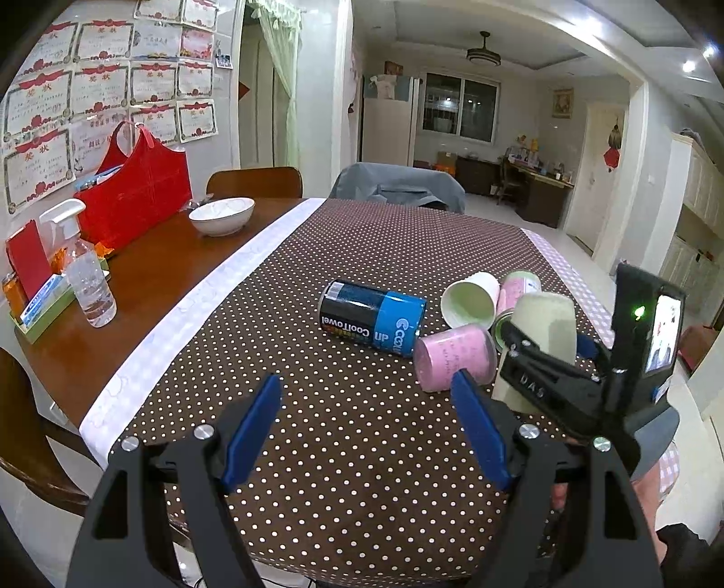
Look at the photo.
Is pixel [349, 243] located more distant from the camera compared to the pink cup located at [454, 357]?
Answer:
yes
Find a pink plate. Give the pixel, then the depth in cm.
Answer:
I'd need a view that shows the pink plate, and this one doesn't.
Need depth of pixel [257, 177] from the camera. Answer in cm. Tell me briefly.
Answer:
93.1 cm.
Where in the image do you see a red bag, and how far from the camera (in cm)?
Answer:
[135, 194], 54.8 cm
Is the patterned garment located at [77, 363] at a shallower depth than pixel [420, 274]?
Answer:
I can't answer that: there isn't a patterned garment in the photo.
